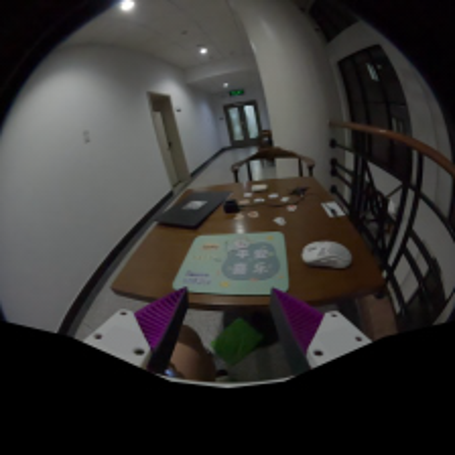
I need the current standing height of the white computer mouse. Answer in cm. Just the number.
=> 3.7
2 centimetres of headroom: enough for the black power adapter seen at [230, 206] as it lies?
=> No
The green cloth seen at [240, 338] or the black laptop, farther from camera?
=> green cloth
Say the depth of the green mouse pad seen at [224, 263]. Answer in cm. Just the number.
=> 43.2
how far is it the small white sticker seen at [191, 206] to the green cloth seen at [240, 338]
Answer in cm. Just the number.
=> 77.8
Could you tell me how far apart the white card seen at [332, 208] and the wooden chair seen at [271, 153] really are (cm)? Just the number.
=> 108.2
